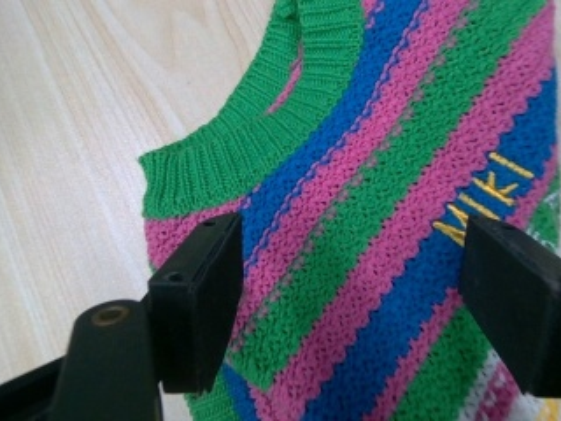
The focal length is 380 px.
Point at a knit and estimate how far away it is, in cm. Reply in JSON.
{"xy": [379, 135], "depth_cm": 12.5}
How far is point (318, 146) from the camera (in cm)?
12.9
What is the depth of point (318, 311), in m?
0.12
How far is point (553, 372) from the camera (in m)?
0.07
